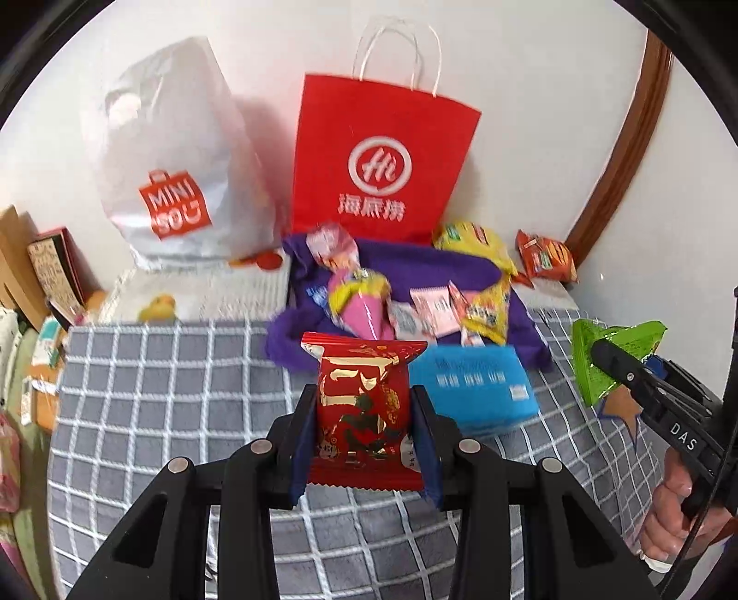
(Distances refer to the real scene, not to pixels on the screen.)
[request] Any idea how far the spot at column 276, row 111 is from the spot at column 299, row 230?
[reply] About 19.6 centimetres.
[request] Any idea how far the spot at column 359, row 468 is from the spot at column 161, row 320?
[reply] About 29.8 centimetres.
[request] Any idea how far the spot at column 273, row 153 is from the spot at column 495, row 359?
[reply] About 42.5 centimetres.
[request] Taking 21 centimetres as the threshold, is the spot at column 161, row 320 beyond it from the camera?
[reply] Yep.
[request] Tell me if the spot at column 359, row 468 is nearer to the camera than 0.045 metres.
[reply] Nope.
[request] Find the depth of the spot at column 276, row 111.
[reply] About 32.3 centimetres.
